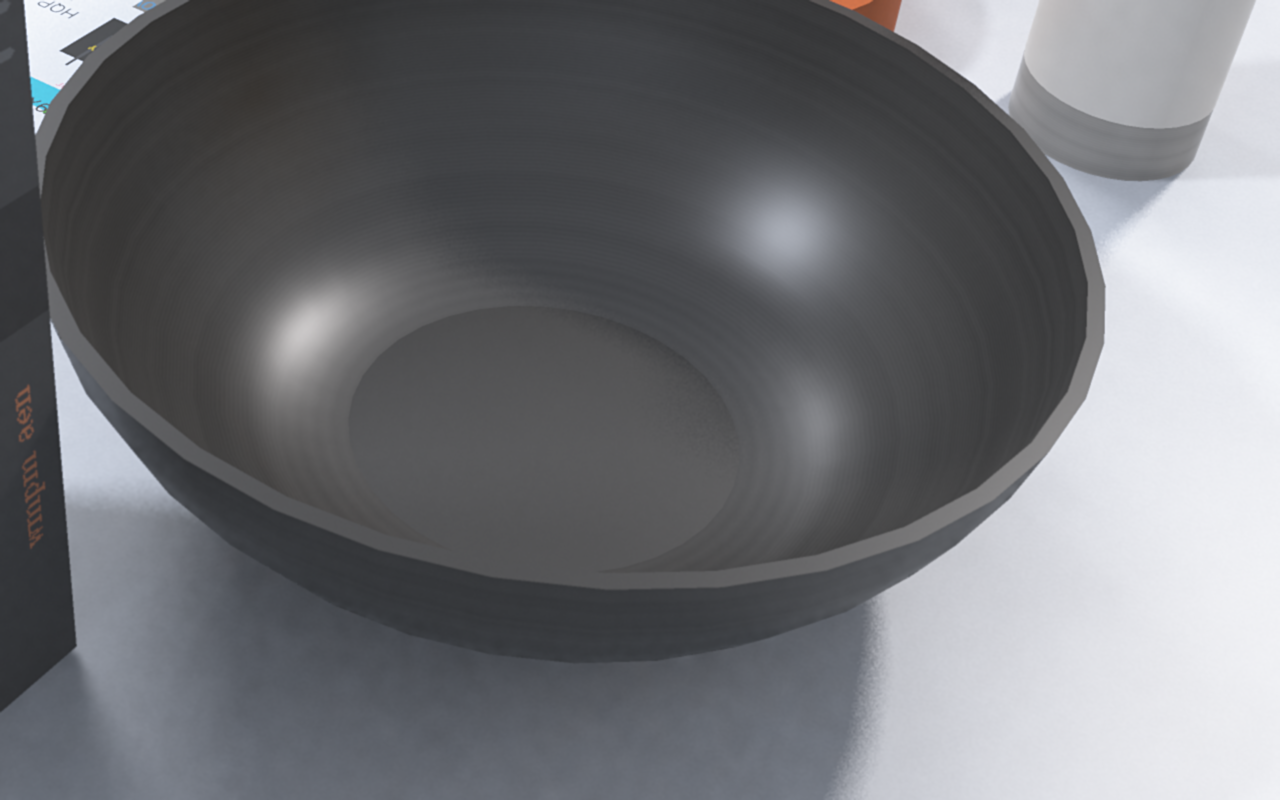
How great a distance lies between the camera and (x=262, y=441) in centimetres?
34.4

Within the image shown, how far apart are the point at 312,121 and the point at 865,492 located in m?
0.131

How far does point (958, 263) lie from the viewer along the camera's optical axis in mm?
368

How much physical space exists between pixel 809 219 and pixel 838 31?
0.037m

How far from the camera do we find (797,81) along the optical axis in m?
0.393

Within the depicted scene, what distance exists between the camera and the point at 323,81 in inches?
15.11

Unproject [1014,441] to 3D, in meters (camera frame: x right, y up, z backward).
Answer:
(0.061, -0.007, -0.321)

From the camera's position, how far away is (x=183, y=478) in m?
0.275

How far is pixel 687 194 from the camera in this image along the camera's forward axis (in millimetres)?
401

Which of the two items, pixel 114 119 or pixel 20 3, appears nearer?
pixel 20 3

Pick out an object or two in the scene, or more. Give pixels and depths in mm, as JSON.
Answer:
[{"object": "bowl", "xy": [565, 305], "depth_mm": 391}]

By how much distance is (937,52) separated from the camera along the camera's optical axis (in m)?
0.494

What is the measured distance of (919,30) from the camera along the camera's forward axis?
0.501 m

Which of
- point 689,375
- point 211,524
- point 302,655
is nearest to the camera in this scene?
point 211,524

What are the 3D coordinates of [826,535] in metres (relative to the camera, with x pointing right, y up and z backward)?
(0.032, -0.024, -0.341)

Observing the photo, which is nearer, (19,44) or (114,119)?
(19,44)

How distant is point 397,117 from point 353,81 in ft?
0.038

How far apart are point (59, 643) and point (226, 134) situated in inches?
4.24
